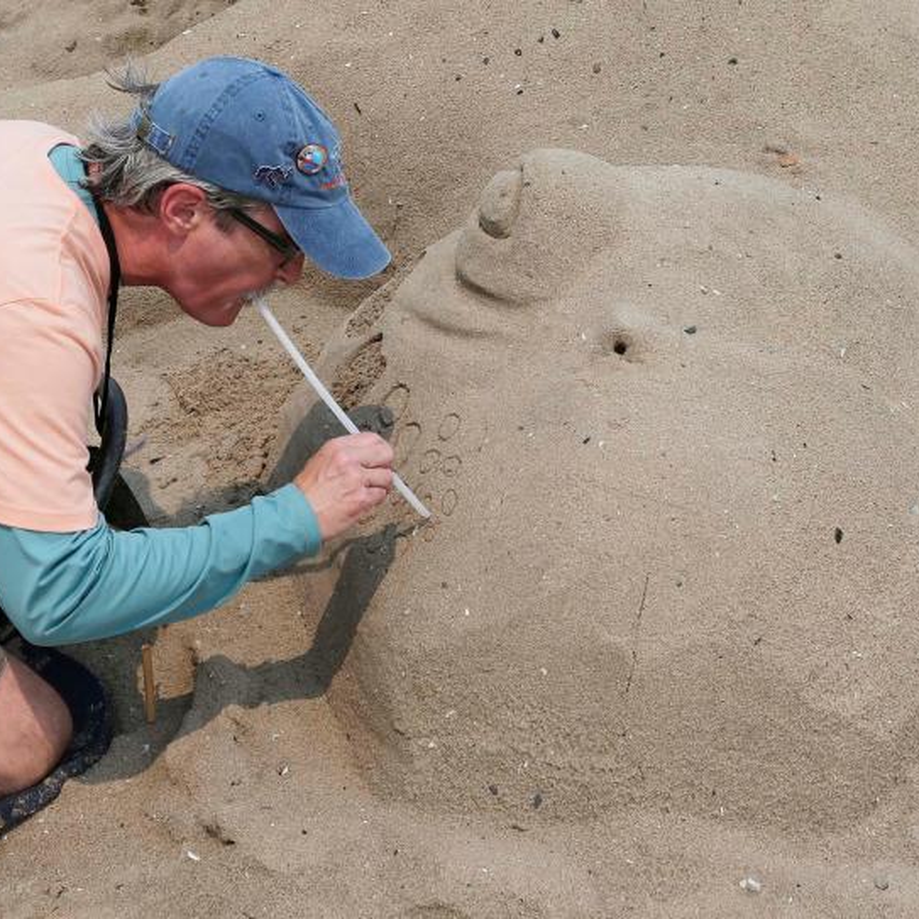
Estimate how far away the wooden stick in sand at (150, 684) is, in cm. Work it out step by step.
Endpoints: (148, 633), (151, 724)
Real size ≈ 16.2 cm
Size in the image = √((151 − 148)² + (724 − 633)²) = 91 px
Focal length ≈ 1270 px
Depth = focal length × real size ÷ size in the image = 1270 × 16.2 ÷ 91 = 226.1 cm
